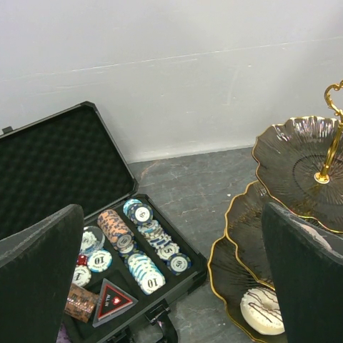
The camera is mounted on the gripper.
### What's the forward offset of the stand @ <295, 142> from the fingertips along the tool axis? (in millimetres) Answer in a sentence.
Projected onto the approach axis, the distance from the fingertips to the stand @ <295, 142> comes to 177 mm.

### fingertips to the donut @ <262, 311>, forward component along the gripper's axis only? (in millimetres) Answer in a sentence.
Along the gripper's pointing direction, the donut @ <262, 311> lies ahead of the fingertips by 39 mm.

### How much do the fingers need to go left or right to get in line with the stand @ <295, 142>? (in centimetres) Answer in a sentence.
Measured sideways from the fingers, the position of the stand @ <295, 142> is 14.5 cm to the right.

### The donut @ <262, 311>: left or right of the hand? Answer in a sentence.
Relative to the gripper, the donut @ <262, 311> is on the right.

